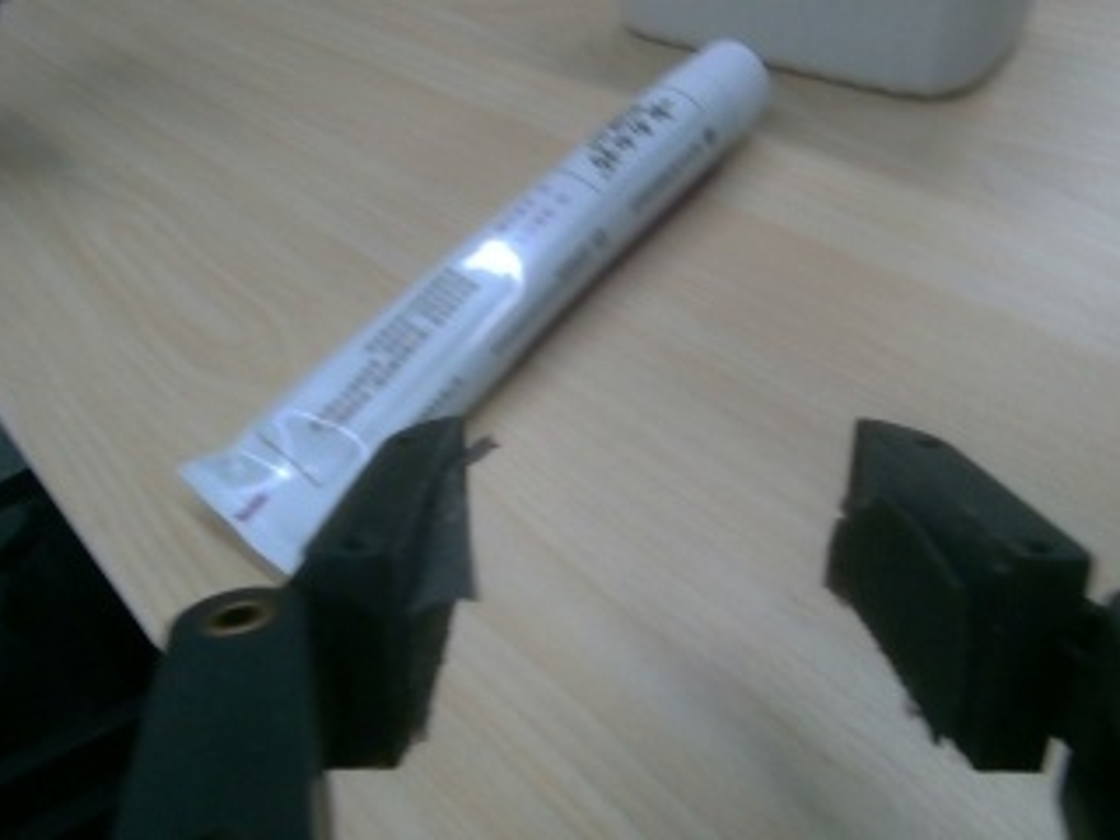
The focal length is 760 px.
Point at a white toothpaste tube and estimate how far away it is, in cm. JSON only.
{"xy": [432, 355], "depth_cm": 18.3}
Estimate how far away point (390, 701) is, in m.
0.070
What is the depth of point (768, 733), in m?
0.139
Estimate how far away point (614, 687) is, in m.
0.148
